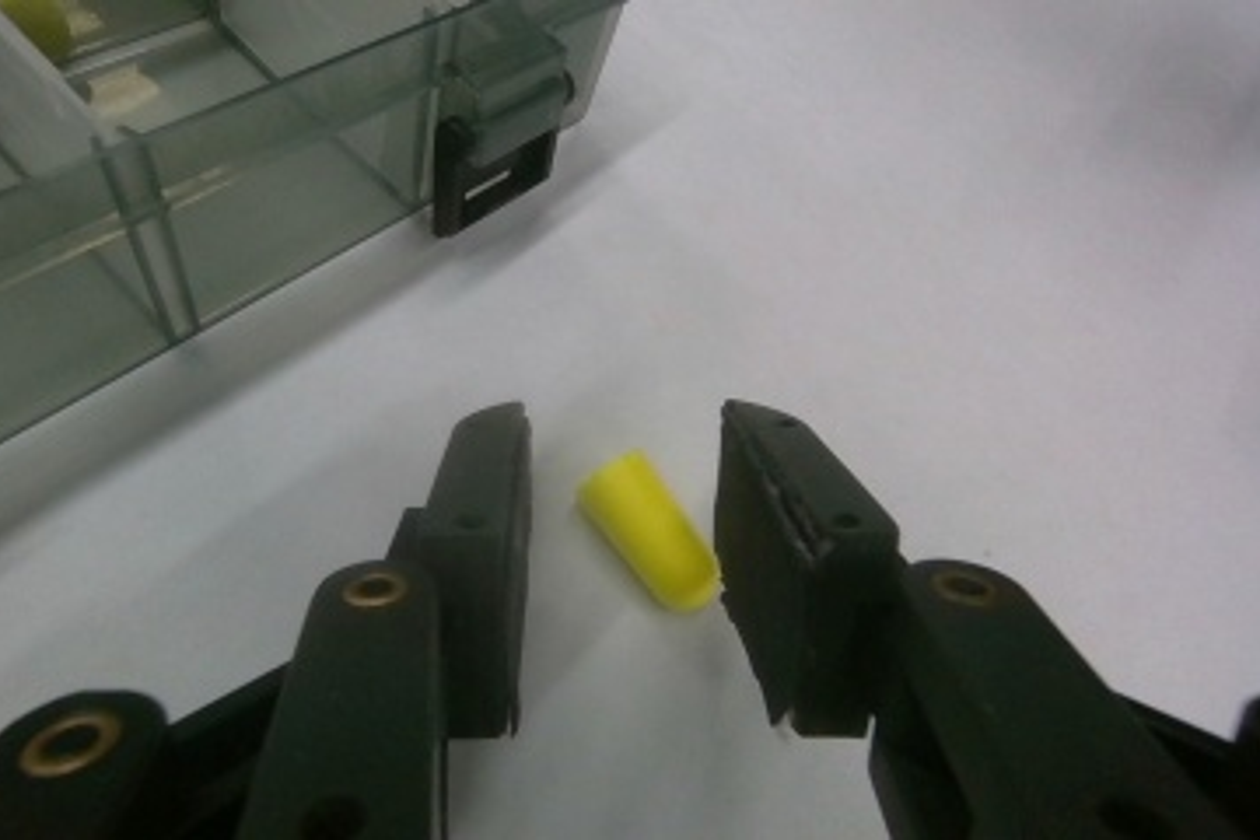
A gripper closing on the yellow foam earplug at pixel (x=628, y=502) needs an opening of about 1.1cm.
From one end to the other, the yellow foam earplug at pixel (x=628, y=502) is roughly 2.5cm.
